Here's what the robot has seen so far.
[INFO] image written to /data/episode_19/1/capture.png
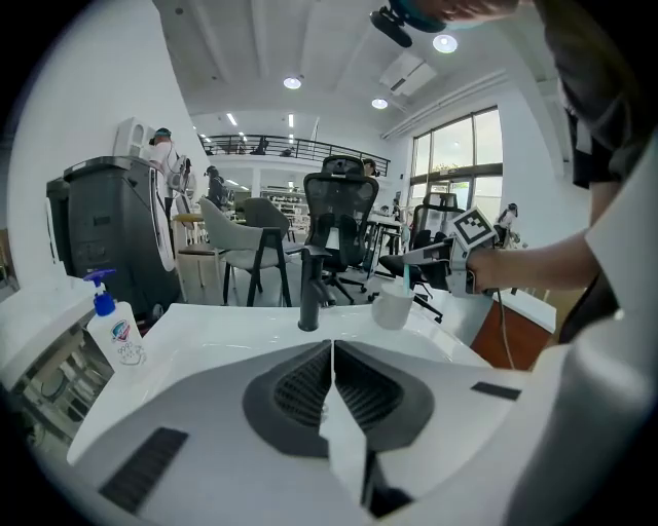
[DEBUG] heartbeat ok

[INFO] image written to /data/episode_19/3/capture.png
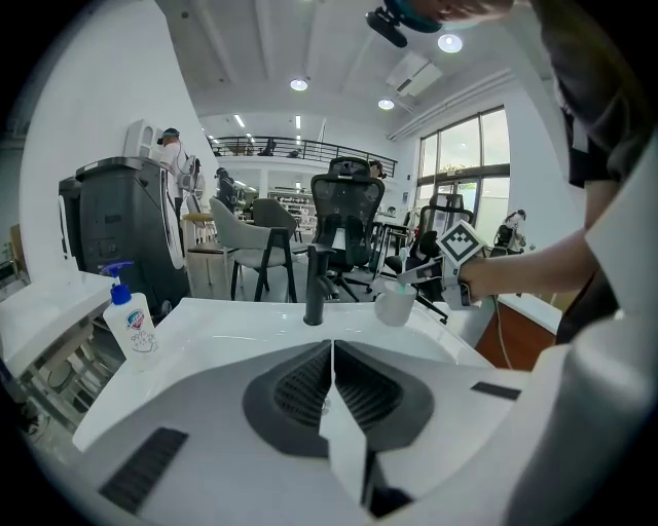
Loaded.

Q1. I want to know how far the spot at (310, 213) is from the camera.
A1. 5.392 meters

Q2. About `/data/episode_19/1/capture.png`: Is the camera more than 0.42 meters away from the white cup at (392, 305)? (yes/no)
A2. no

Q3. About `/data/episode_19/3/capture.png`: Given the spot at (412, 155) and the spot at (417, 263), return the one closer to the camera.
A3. the spot at (417, 263)

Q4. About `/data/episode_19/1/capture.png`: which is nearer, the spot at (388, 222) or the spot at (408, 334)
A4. the spot at (408, 334)

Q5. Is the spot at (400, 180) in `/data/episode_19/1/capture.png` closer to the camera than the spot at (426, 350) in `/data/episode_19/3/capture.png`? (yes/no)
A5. no

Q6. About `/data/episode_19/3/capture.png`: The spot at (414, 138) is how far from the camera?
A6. 4.304 meters

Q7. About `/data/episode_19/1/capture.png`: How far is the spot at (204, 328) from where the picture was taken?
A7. 0.256 meters

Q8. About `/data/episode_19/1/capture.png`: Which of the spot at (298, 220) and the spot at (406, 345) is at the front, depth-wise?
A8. the spot at (406, 345)

